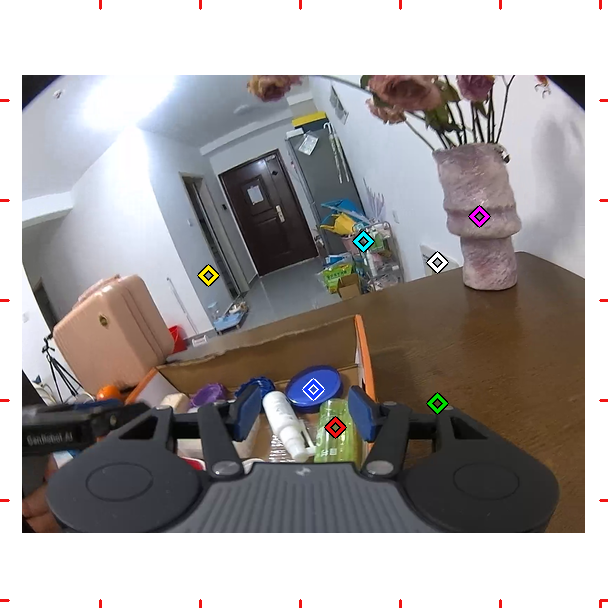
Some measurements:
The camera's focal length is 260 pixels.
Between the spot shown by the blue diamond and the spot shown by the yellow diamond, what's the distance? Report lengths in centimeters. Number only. 308.0
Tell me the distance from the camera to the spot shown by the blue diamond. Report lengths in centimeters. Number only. 28.7
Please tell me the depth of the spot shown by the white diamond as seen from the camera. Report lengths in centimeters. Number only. 108.1
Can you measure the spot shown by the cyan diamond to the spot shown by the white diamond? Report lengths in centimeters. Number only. 80.8
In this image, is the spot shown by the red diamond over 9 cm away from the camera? yep
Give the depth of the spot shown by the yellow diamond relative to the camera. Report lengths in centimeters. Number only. 303.1
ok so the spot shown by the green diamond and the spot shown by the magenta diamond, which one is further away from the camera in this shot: spot shown by the magenta diamond
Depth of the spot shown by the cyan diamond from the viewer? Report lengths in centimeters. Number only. 179.4
